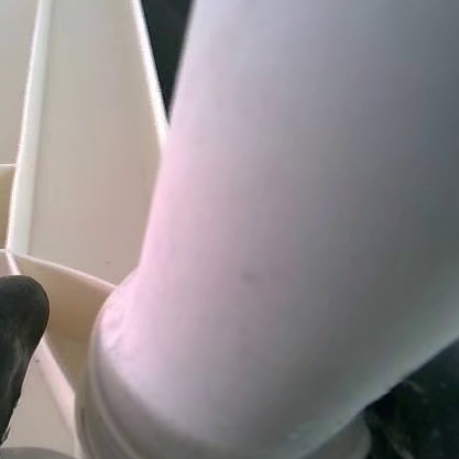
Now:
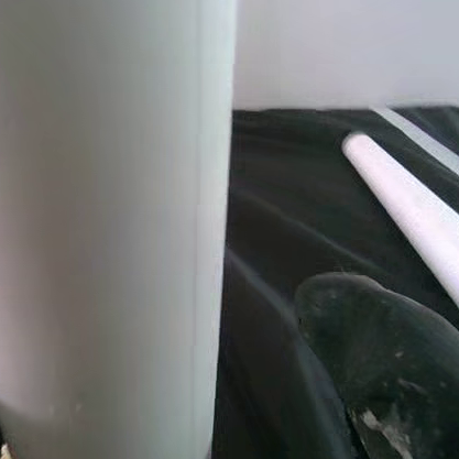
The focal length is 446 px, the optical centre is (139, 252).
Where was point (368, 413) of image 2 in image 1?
on the gripper
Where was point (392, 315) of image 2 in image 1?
on the gripper
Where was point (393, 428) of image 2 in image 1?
on the gripper
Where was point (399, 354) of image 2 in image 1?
on the gripper
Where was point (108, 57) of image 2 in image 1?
out of view
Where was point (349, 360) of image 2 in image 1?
on the gripper
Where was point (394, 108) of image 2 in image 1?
out of view
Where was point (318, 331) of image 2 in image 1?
on the gripper
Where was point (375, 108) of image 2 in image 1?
out of view
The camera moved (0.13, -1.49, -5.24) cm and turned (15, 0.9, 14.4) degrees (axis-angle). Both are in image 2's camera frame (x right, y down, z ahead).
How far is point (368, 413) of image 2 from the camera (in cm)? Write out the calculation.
Match in image 1: it moves with the camera, so can't triangulate
Estimated depth ≈ 6.8 cm
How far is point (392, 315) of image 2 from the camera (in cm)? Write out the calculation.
Match in image 1: it moves with the camera, so can't triangulate
Estimated depth ≈ 7.1 cm
